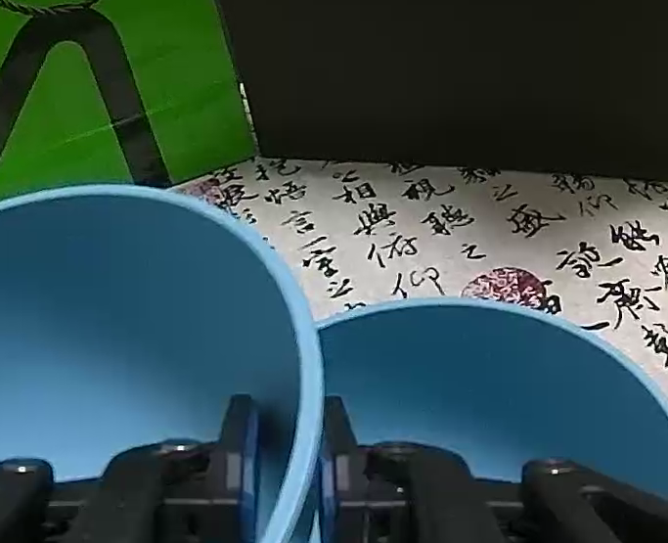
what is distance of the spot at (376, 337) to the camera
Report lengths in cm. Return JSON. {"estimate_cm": 23.6}
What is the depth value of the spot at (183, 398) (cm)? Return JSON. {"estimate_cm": 18.0}
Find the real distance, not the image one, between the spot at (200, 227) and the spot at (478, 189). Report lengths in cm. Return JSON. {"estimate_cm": 26.5}
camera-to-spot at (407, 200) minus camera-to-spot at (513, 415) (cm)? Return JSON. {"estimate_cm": 15.9}
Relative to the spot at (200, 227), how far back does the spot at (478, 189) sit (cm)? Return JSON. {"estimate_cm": 23.9}
